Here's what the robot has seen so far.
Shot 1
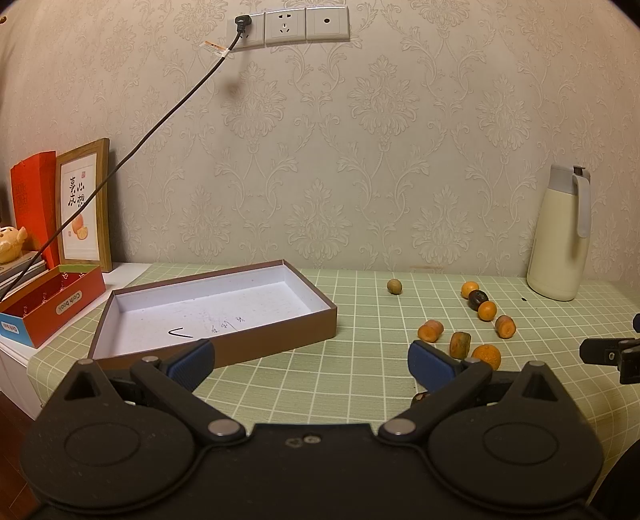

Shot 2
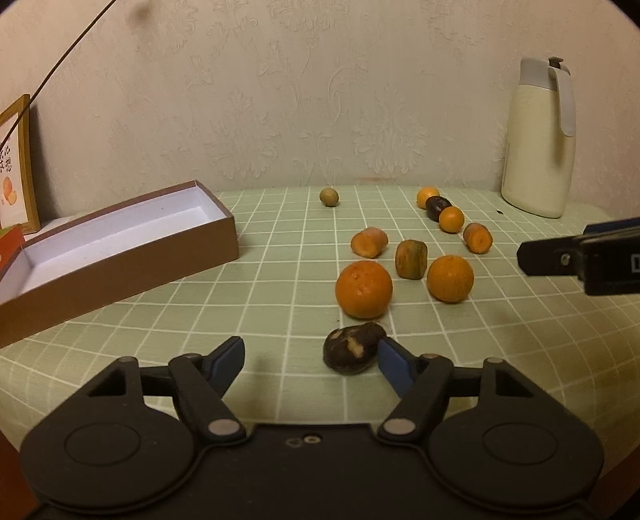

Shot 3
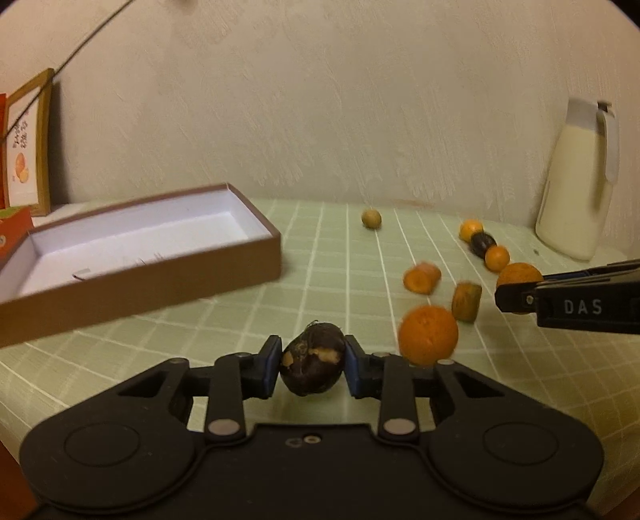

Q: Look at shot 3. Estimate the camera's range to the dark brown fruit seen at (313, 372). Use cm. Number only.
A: 12.1
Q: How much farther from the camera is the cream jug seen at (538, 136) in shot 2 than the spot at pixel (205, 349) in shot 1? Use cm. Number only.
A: 19.8
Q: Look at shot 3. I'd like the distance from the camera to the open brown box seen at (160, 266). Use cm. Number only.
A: 21.2
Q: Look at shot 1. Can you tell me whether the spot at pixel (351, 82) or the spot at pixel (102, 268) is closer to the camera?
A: spot at pixel (351, 82)
